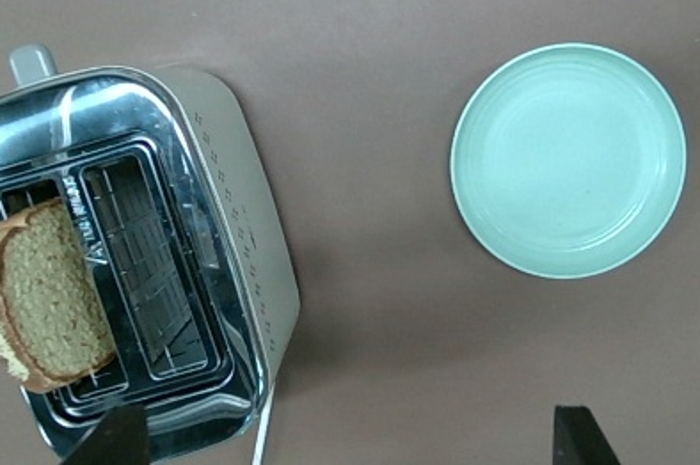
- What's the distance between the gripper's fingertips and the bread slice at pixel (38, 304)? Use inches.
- roughly 12 inches
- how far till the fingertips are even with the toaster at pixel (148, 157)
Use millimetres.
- roughly 249 millimetres
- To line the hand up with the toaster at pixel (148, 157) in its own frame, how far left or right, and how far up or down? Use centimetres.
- left by 14 centimetres and up by 4 centimetres
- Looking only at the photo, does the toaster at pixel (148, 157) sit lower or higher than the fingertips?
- higher
